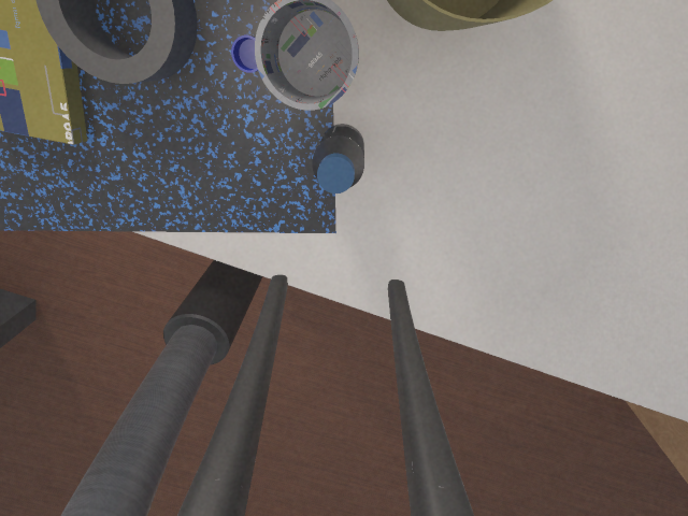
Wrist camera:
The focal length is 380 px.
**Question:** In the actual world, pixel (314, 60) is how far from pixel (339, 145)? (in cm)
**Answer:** 10.6 cm

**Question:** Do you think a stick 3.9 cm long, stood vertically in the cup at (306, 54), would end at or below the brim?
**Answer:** yes

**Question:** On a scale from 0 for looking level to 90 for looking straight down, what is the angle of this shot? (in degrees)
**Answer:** 62 degrees

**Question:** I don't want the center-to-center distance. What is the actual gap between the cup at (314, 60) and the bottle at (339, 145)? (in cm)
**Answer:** 2.5 cm

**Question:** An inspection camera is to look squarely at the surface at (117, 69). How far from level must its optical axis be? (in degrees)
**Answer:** 90 degrees

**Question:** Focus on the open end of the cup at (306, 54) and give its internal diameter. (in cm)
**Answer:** 7.2 cm

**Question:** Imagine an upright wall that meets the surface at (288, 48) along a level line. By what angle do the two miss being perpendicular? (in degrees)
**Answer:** 0 degrees

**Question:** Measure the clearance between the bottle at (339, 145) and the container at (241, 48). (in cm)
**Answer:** 8.3 cm

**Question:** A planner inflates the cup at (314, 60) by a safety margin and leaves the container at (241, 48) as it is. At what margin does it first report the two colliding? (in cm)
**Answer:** 0.5 cm

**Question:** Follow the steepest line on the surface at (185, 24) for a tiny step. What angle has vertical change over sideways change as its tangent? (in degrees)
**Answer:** 90 degrees

